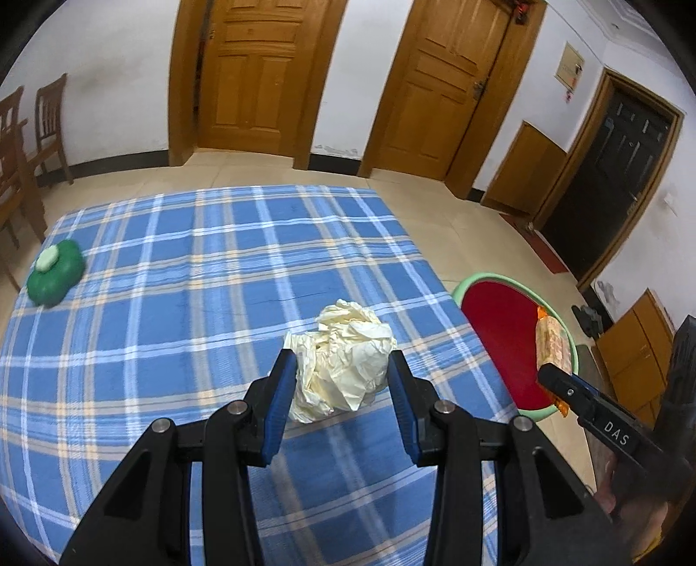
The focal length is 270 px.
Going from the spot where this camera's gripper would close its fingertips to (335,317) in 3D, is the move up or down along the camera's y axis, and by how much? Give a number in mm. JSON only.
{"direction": "up", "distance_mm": 21}

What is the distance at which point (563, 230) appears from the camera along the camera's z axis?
75.90 inches

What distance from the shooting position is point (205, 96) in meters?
1.35

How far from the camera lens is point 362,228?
354mm

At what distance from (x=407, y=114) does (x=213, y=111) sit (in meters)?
1.42

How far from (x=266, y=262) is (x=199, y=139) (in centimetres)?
199.7

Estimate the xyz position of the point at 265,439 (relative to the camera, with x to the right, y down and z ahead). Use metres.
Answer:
(-0.022, 0.043, 0.064)

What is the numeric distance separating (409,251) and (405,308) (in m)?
0.10

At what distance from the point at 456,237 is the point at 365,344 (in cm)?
162.8

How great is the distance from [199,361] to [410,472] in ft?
0.60

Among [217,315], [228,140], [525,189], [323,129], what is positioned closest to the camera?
[217,315]

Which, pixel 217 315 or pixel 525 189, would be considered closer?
pixel 217 315

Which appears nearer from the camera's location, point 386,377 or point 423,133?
point 386,377

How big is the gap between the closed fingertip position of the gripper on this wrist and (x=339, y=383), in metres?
0.02

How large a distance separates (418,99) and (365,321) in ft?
6.76

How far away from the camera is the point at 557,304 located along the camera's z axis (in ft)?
4.56

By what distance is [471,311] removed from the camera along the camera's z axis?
36.5cm

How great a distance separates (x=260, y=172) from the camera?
5.030 ft

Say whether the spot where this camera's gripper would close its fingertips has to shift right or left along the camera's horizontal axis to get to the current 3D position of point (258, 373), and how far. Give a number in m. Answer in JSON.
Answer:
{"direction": "left", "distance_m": 0.067}

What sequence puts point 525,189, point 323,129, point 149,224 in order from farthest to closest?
point 525,189 > point 323,129 > point 149,224

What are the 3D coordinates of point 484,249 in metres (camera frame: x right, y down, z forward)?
(0.915, -0.254, 1.567)

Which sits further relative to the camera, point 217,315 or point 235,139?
point 235,139

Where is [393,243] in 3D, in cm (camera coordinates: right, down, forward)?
(6.4, -5.9, 34.7)

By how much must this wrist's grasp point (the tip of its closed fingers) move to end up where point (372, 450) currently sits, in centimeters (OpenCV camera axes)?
(2.1, 8.4, 4.0)

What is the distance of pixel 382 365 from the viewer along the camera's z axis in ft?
0.38

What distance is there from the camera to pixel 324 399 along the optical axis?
11.0 cm

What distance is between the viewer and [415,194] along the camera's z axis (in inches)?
71.69
